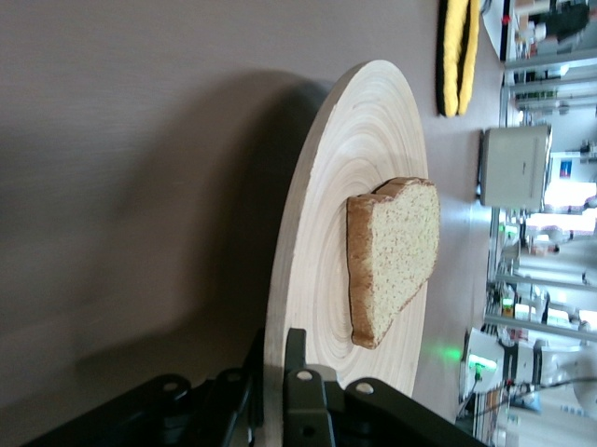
Find the bread and give the pixel. If something is missing from the image, reply unknown.
Answer: column 396, row 256
The point at column 28, row 344 further away than the point at column 414, row 326?
Answer: No.
The point at column 470, row 193 is how far from the camera? No need to be exact. Say it as you would aloud.
Answer: Nine hundred seventy-nine millimetres.
